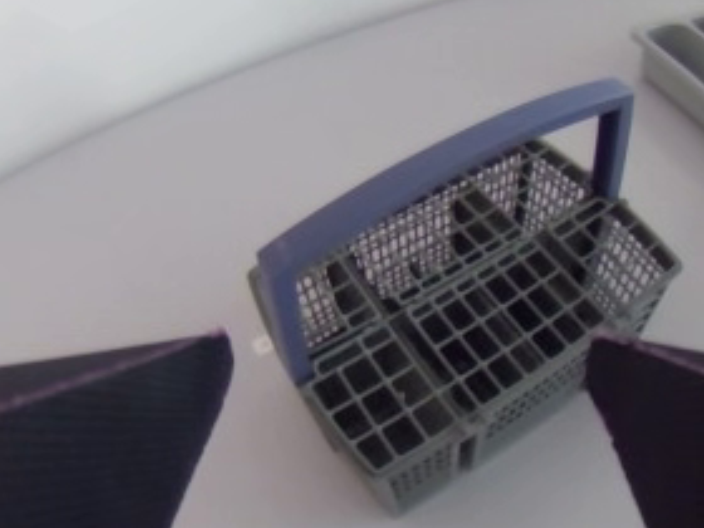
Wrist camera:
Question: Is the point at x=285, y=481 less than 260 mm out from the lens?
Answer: no

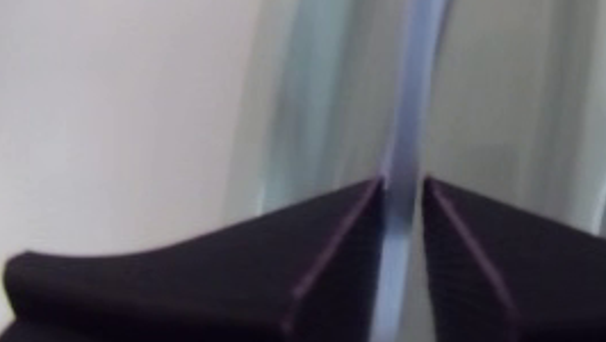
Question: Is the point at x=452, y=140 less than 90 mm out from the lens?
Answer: no

